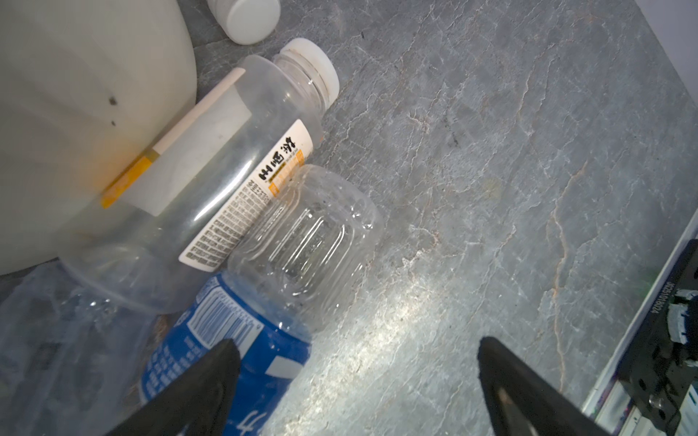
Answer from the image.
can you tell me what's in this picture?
a few clear plastic bottles, one with a blue label, lie on a grey marbled surface next to a big whitish container, with two dark gripper fingers at the bottom edge.

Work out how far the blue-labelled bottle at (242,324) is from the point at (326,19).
Around 8.4 inches

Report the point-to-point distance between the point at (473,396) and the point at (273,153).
Around 8.6 inches

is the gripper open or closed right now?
it's open, with a wide gap between the two dark fingers.

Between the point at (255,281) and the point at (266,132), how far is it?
Around 2.6 inches

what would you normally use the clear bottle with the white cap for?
it's normally used for holding a drink.

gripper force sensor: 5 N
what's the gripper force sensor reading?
5 N

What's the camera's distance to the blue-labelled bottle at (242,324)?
Around 4.0 inches

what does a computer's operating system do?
it manages the hardware and lets other programs run on the computer.

